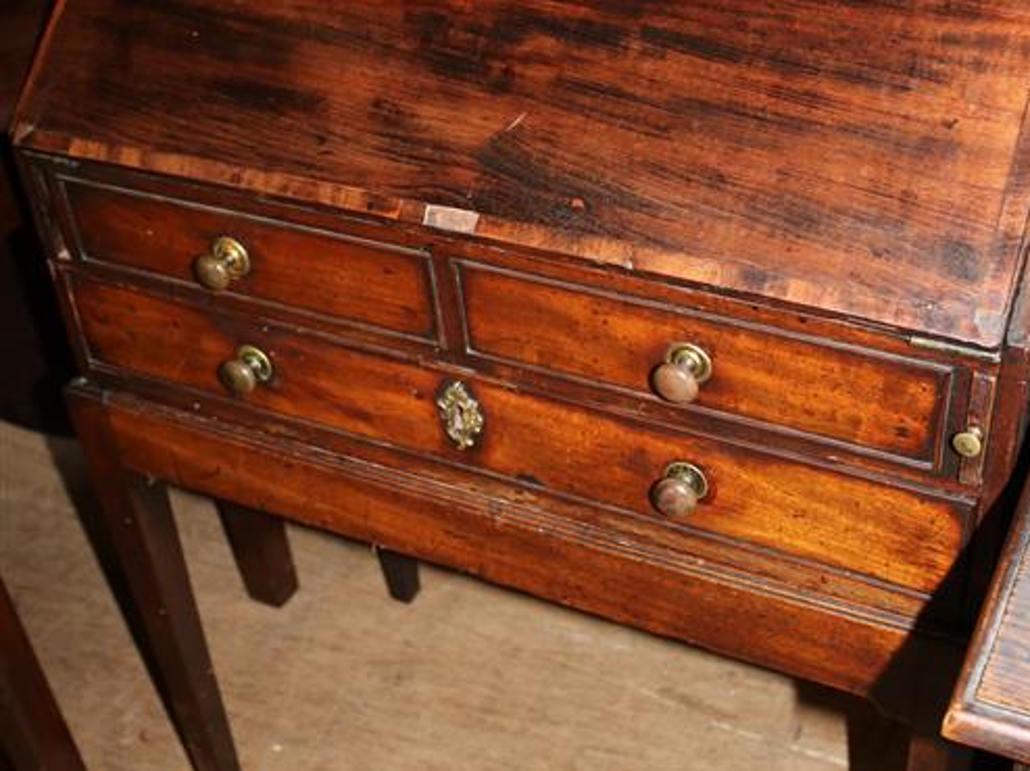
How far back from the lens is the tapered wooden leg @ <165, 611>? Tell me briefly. 1.89 m or so.
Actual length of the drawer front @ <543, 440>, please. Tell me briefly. I'd guess 0.65 m.
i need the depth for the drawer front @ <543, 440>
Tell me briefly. About 1.58 m.
